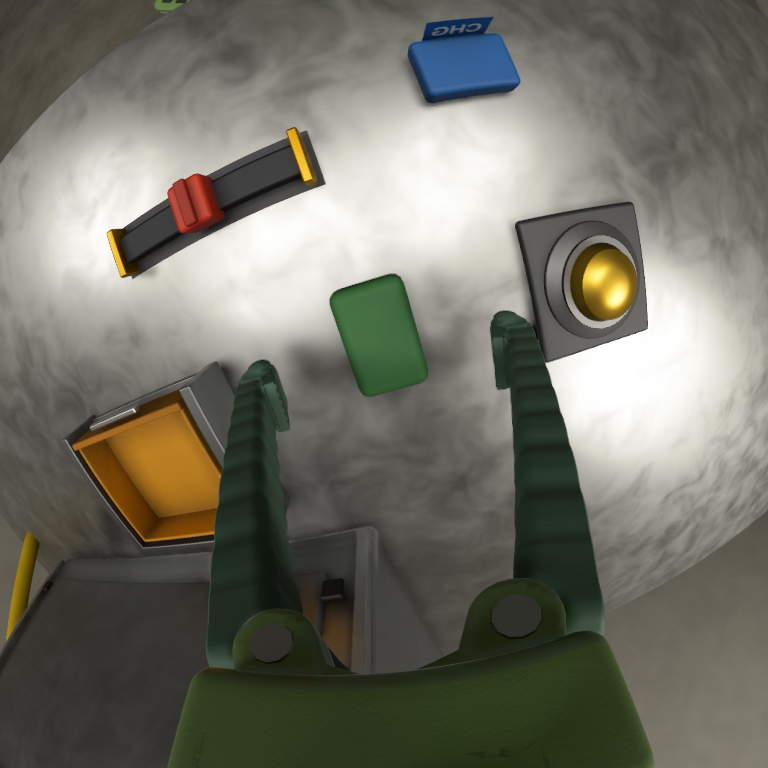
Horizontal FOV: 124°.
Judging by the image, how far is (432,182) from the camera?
0.752 ft

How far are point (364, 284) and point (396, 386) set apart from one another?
79mm

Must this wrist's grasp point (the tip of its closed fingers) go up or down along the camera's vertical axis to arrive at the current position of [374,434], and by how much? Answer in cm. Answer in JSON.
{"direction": "down", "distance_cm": 5.9}

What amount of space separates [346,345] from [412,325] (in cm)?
4.9

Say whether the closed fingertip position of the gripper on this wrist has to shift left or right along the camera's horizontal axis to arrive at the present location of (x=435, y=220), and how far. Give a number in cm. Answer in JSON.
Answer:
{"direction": "right", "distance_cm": 3.7}

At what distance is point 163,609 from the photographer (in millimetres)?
276

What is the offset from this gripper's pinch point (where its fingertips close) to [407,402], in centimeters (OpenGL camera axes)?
(1.9, -3.0, -6.5)

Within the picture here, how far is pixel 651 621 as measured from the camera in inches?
66.29

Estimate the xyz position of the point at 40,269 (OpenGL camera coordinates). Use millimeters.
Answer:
(-360, 120, -232)

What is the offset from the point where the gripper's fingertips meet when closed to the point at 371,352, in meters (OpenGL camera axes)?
(-0.010, 0.008, -0.020)

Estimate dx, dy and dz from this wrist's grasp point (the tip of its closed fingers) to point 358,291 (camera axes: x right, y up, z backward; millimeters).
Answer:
(-18, 49, -3)

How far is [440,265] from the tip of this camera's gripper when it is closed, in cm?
8.8

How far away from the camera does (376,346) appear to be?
0.251 metres

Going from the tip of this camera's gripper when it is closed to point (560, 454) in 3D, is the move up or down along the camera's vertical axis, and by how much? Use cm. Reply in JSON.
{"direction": "down", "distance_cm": 3.5}

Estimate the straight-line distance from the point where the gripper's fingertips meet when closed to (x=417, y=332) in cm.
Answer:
3.9

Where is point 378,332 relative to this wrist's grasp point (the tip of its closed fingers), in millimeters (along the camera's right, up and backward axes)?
(-5, 22, -14)

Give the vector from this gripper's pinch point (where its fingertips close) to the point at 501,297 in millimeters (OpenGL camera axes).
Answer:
(92, 54, -31)

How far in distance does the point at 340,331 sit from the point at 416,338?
0.179 ft

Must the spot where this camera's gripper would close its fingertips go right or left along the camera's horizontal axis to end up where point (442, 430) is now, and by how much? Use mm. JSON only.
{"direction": "right", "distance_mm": 51}

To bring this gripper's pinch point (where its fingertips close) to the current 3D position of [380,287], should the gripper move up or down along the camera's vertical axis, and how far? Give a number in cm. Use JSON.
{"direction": "up", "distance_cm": 5.1}
